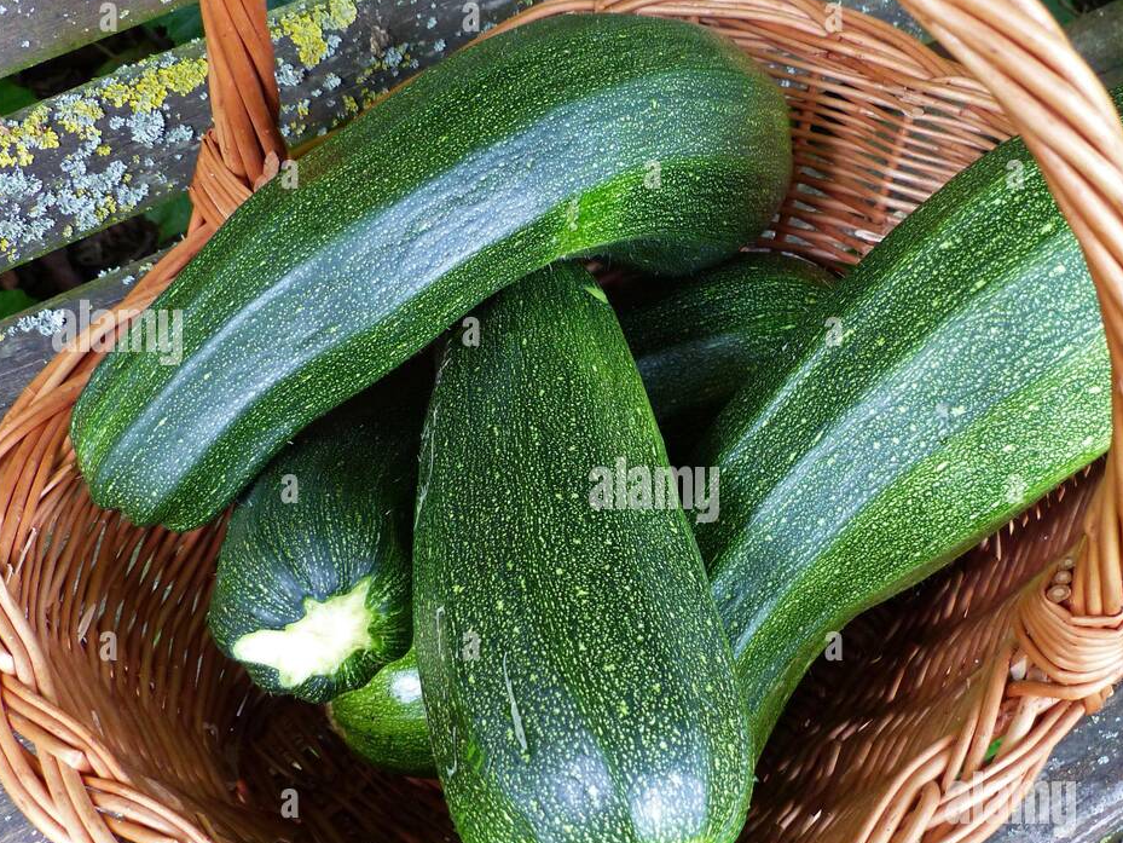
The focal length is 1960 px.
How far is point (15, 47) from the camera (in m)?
0.80
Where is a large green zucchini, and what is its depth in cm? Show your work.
Location: (429, 242)
Opposite edges: (77, 443), (744, 59)
Size in the image = sqrt((744 - 77)^2 + (443 - 59)^2) = 770 px
True size ≈ 27.0 cm
Distance = focal length * true size / size in the image = 1960 * 27.0 / 770 = 68.7 cm
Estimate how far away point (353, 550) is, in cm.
67.9
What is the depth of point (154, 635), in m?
0.74
